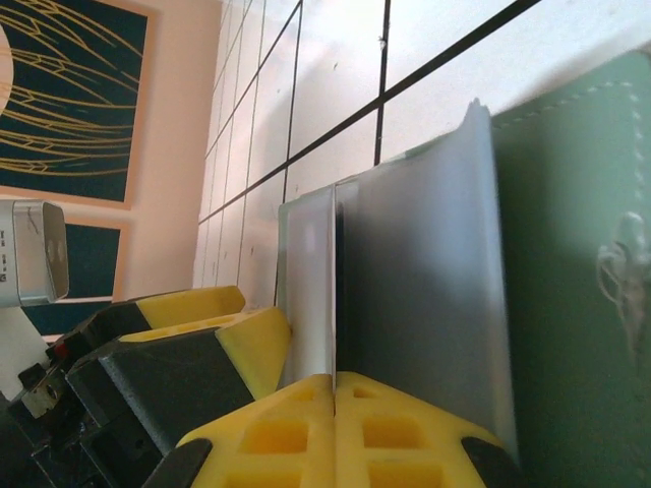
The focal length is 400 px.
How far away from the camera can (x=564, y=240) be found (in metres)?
0.071

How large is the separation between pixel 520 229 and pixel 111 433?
5.25 inches

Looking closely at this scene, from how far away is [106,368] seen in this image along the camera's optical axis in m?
0.126

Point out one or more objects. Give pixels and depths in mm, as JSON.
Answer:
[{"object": "dark credit card", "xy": [407, 285], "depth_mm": 103}]

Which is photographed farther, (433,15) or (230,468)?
(433,15)

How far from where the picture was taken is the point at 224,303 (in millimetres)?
255

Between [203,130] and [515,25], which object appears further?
[203,130]

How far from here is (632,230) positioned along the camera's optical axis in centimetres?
6.2

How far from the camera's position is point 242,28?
0.420 metres

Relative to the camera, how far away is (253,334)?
149 mm

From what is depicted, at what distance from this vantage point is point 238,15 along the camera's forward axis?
1.505 ft

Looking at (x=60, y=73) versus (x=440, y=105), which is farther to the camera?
(x=60, y=73)

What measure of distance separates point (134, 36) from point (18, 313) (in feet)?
1.977

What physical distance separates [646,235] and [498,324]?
28 millimetres

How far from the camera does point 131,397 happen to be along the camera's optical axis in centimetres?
12.6

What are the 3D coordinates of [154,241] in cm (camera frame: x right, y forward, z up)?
(-27.0, 63.3, 1.1)

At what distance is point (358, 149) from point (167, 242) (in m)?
0.556

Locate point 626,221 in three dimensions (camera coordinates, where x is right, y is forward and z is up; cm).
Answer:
(4.7, 6.3, 0.4)
